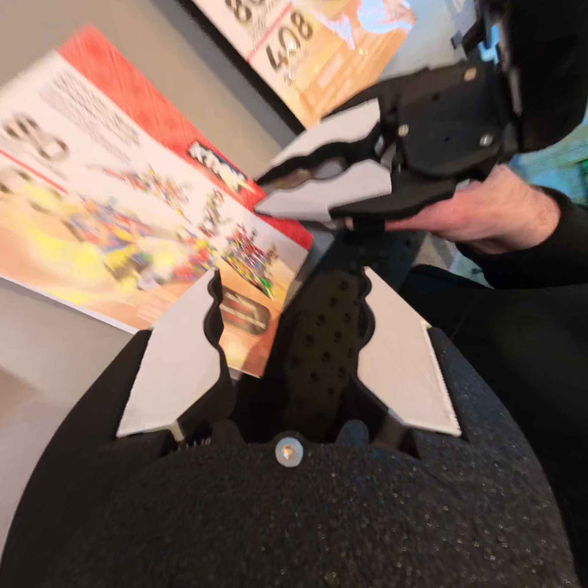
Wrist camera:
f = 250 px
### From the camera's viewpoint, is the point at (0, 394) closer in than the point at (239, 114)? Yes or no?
yes

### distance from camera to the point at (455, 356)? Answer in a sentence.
The distance from the camera to the point at (455, 356) comes out to 8 cm.

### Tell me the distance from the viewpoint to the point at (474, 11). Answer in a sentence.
From the look of it, the point at (474, 11) is 91 cm from the camera.

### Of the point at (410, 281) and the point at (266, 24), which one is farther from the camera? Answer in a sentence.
Comparing how far the point at (266, 24) and the point at (410, 281) are from the camera, the farther is the point at (410, 281).

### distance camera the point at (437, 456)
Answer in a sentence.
The z-distance from the camera to the point at (437, 456) is 5 cm.

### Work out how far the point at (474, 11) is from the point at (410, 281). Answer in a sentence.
From the point at (474, 11) to the point at (410, 281) it is 131 cm.

